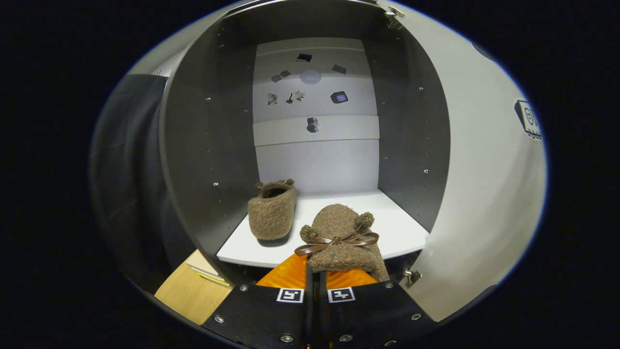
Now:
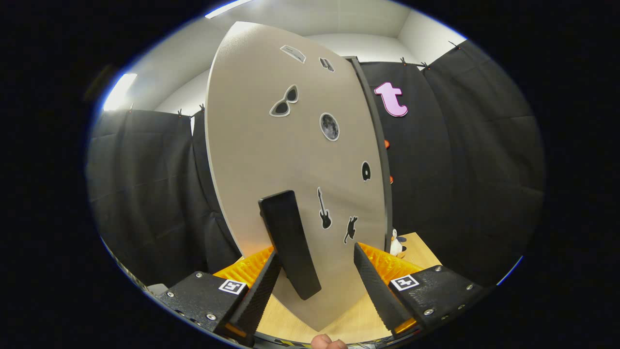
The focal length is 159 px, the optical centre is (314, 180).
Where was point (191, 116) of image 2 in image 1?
[167, 77]
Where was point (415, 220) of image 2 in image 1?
hidden
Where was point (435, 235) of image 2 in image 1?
hidden
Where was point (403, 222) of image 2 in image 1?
hidden
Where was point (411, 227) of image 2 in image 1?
hidden
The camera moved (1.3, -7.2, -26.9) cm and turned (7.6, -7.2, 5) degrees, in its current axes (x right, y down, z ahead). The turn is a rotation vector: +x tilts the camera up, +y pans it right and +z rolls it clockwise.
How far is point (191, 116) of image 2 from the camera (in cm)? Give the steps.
In image 1: (167, 77)
Lens distortion: too large to triangulate
Depth by eye ~ 93.1 cm
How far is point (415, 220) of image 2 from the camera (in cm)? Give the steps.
In image 1: hidden, so can't triangulate
Depth by eye ~ 74.3 cm
